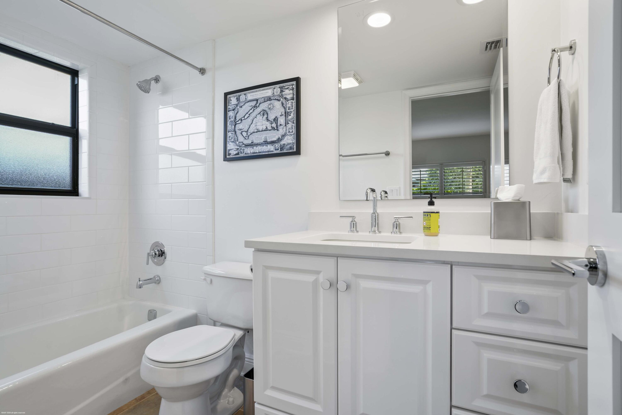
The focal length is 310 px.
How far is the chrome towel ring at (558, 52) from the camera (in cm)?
109.7
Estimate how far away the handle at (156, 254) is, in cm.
219.6
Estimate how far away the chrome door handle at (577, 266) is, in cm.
49.7
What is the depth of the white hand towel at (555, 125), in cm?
104.5
